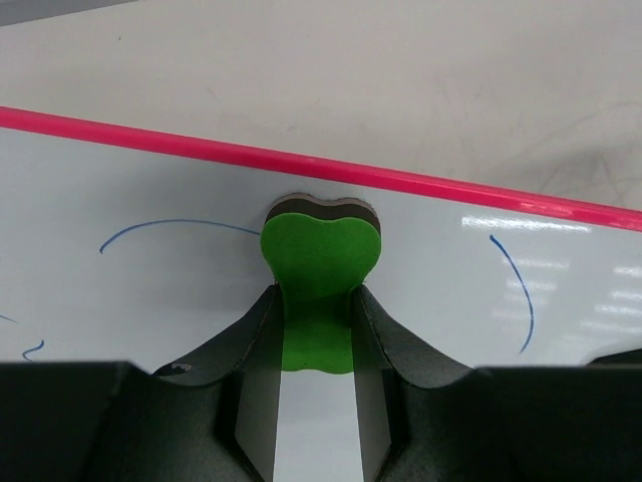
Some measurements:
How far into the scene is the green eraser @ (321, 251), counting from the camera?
About 12.9 cm.
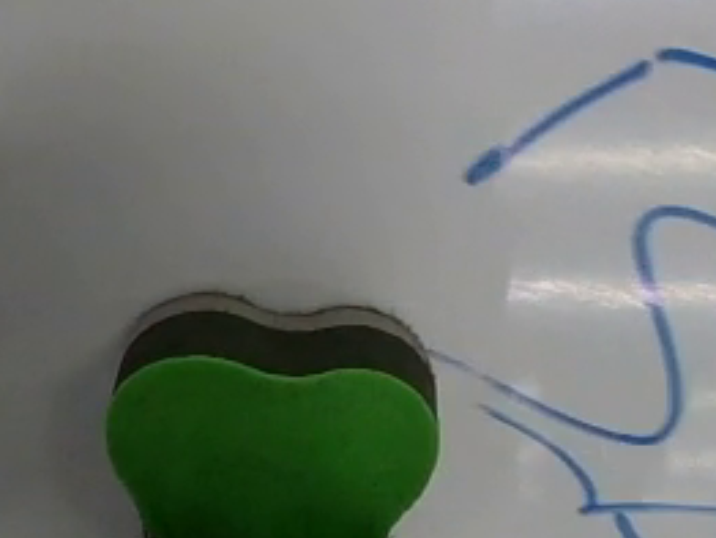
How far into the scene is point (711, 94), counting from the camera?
About 12.4 cm.
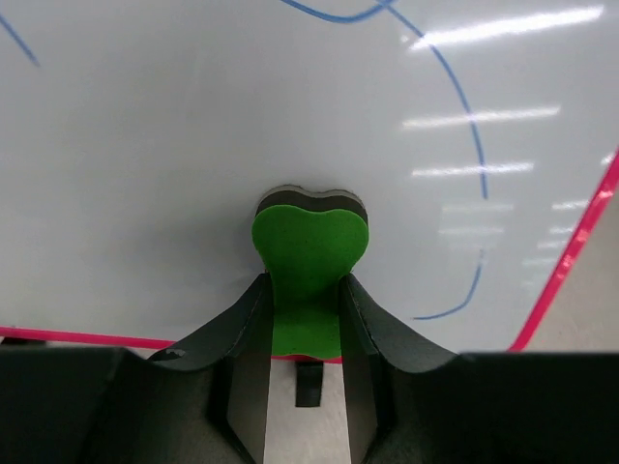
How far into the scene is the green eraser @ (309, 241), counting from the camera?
About 13.2 cm.
